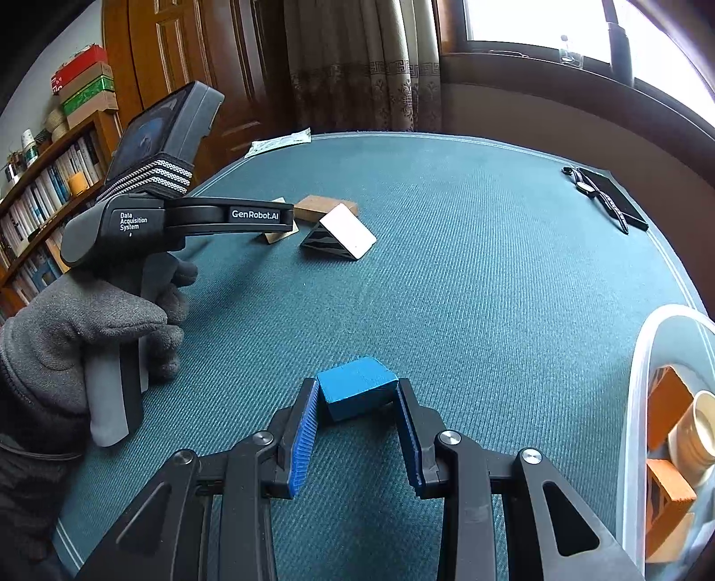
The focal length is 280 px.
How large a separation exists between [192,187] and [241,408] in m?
1.213

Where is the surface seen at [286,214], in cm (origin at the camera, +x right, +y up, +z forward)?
(-4.7, 6.5, 16.5)

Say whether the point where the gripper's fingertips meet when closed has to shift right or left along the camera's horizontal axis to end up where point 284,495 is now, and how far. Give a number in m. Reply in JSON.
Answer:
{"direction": "left", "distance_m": 0.021}

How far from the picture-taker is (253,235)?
0.814 ft

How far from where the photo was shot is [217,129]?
0.855m

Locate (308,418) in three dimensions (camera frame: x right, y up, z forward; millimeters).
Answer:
(-19, -38, 96)

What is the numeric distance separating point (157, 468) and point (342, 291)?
16.4cm

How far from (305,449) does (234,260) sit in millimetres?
192

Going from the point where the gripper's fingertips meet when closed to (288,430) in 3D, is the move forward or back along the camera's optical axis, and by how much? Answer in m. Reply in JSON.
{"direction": "back", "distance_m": 0.049}

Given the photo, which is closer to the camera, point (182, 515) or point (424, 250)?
point (182, 515)

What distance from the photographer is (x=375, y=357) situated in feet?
0.477

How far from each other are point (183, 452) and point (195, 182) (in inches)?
49.66

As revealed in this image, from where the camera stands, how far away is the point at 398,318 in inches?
6.32

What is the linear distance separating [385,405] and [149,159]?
17.2cm

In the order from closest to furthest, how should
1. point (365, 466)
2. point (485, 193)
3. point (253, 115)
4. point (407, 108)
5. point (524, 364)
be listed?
point (365, 466)
point (524, 364)
point (485, 193)
point (407, 108)
point (253, 115)

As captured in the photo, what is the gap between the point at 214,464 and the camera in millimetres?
66

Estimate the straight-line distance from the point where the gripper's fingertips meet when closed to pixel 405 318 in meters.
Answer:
0.053

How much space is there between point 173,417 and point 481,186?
357 mm

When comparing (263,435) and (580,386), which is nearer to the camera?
(263,435)

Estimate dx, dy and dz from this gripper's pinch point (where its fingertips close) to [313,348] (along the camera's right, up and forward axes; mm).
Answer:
(-27, 18, 25)

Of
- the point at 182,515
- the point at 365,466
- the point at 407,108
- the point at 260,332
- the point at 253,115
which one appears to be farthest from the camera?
the point at 253,115

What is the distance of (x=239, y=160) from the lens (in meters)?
0.480

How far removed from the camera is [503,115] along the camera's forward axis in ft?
1.789

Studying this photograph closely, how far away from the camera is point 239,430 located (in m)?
0.124

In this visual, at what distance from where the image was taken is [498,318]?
151mm

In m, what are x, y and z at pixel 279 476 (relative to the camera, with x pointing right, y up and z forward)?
(-0.022, -0.044, 0.063)

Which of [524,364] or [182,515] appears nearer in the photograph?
[182,515]
